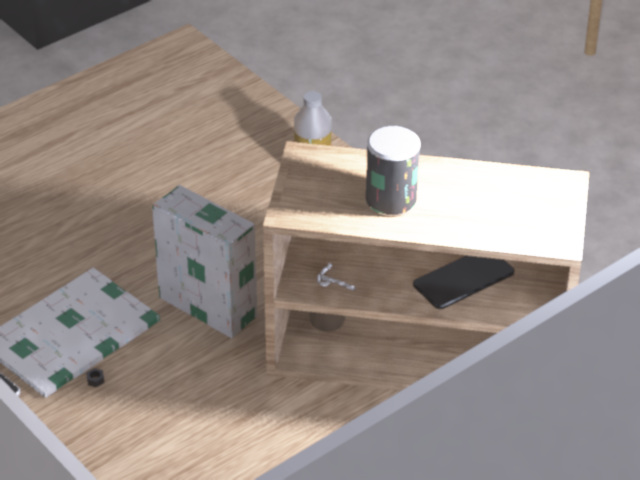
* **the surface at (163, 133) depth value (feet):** 10.8
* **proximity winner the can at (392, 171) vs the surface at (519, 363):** surface at (519, 363)
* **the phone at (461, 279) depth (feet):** 9.0
